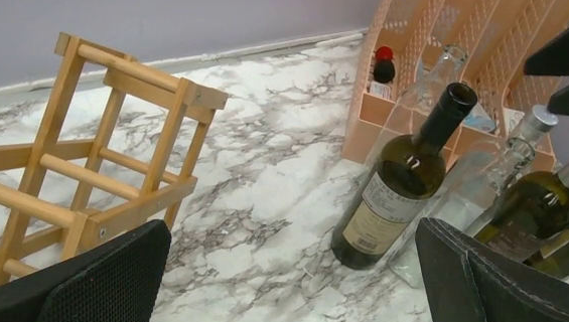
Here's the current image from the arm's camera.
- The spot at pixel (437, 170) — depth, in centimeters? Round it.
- I'd say 43 centimeters.
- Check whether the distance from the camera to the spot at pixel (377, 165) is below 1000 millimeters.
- Yes.
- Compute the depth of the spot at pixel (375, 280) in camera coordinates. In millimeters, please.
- Its depth is about 571 millimeters.
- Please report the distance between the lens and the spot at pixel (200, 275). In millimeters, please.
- The depth is 531 millimeters.
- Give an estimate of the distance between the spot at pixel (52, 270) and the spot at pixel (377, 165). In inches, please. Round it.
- 15 inches or so.
